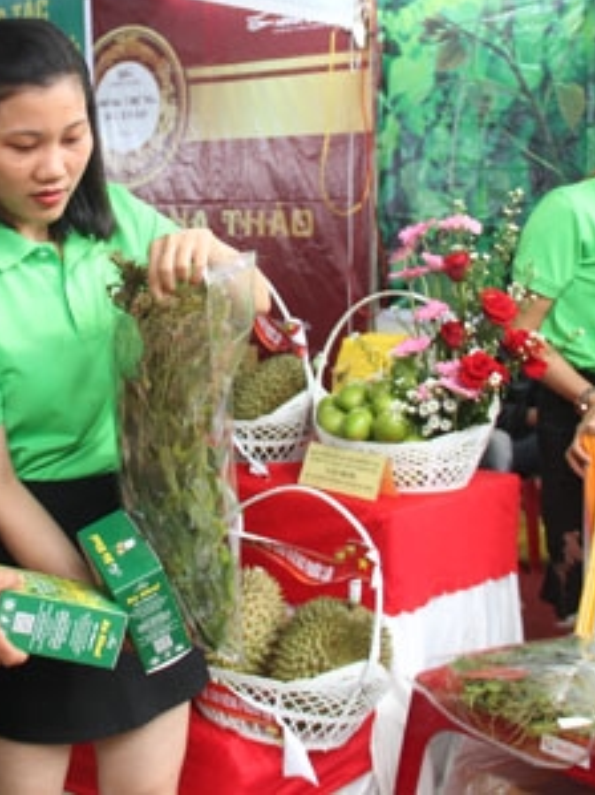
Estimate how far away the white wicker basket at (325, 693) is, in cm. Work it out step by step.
Edge pixels: (295, 483), (295, 757)
Actual size ≈ 37.5 cm
Size in pixels = 757 - 483 = 274 px
Focal length ≈ 1180 px
Distance from the camera = focal length · actual size / size in pixels = 1180 · 37.5 / 274 = 161.5 cm
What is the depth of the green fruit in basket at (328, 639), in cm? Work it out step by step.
Edge pixels: (266, 664), (388, 638)
Actual size ≈ 18.0 cm
Size in pixels = √((388 - 266)² + (664 - 638)²) = 125 px
Distance from the camera = focal length · actual size / size in pixels = 1180 · 18.0 / 125 = 169.9 cm
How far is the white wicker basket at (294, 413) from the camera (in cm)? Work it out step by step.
Edge pixels: (300, 319), (259, 476)
Actual size ≈ 29.1 cm
Size in pixels = √((300 - 259)² + (476 - 319)²) = 162 px
Distance from the camera = focal length · actual size / size in pixels = 1180 · 29.1 / 162 = 212.0 cm
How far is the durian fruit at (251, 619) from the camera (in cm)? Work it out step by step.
Edge pixels: (264, 568), (227, 668)
Actual size ≈ 15.9 cm
Size in pixels = √((264 - 227)² + (668 - 568)²) = 107 px
Distance from the camera = focal length · actual size / size in pixels = 1180 · 15.9 / 107 = 175.3 cm
